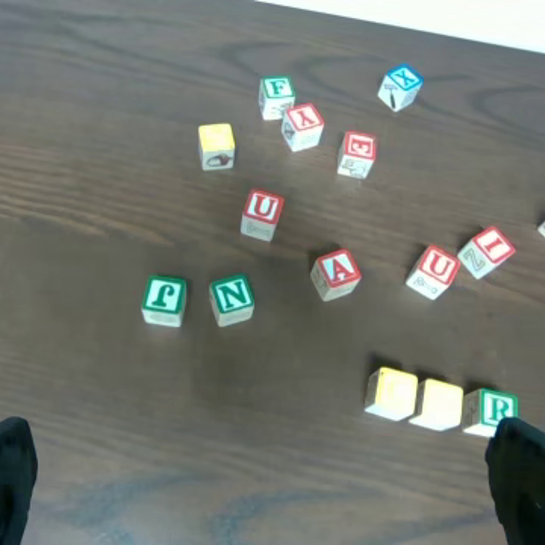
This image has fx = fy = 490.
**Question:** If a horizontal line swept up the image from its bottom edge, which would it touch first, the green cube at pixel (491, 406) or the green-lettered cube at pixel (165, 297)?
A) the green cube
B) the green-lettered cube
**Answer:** A)

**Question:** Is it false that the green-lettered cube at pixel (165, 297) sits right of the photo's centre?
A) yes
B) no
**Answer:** A)

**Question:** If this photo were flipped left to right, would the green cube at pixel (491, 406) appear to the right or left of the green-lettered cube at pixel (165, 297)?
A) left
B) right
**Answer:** A)

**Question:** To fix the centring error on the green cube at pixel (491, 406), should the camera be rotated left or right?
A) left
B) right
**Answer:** B)

